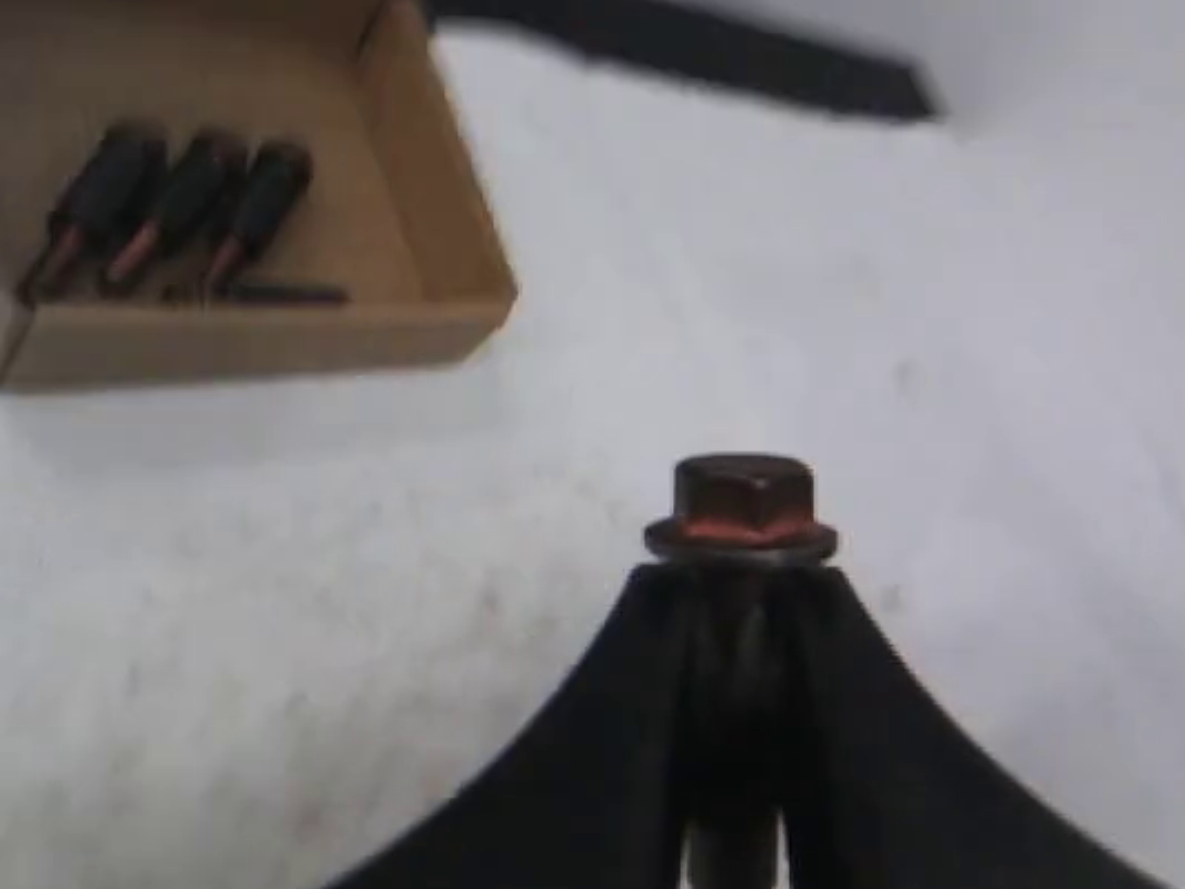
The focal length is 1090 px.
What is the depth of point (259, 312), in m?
0.332
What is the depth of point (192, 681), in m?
0.301
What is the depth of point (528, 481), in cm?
41.1
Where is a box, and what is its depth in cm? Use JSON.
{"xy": [170, 12], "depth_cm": 40.8}
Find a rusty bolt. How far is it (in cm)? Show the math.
Location: (739, 505)
Edge pixels: (741, 555), (745, 455)
Size in the image = √((745 − 741)² + (555 − 455)²) = 100 px
Real size ≈ 1.0 cm
Depth = focal length × real size / size in the image = 1090 × 1.0 / 100 = 10.9 cm
